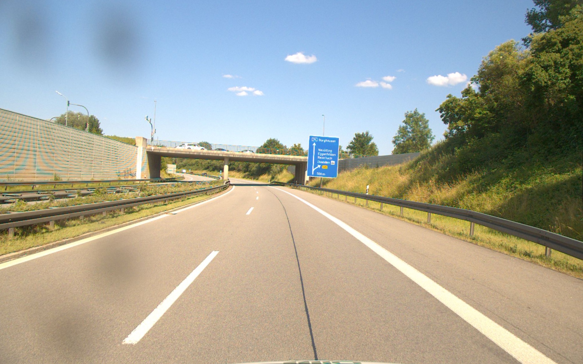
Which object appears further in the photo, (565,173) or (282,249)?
(565,173)

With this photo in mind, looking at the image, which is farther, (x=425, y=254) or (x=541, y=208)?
(x=541, y=208)

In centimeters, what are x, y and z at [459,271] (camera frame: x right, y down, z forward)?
(280, 151, 840)

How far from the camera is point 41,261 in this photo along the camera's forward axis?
370 inches

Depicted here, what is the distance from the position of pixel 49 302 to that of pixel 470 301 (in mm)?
5434

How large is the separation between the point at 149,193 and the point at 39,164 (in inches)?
1109

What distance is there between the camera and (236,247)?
11291mm

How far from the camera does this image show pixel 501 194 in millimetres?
21113

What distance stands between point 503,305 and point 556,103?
19.8 m

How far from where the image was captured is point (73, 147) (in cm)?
5509

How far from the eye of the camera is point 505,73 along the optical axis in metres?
30.6

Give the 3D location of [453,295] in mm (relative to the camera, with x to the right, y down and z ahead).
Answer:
(2113, 1499, 6584)

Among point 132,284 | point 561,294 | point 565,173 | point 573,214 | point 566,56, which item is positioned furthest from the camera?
point 566,56

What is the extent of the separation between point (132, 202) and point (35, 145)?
3239 cm

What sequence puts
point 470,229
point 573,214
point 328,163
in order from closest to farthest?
point 573,214
point 470,229
point 328,163

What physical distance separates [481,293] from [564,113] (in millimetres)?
19363

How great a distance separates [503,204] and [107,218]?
49.6 feet

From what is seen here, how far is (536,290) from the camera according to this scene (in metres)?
6.96

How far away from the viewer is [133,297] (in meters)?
6.50

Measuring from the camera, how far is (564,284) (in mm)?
7271

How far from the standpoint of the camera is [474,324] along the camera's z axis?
5.37m

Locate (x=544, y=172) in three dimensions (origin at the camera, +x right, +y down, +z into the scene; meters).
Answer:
(10.51, -0.27, 20.77)

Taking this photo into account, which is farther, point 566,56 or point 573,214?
point 566,56
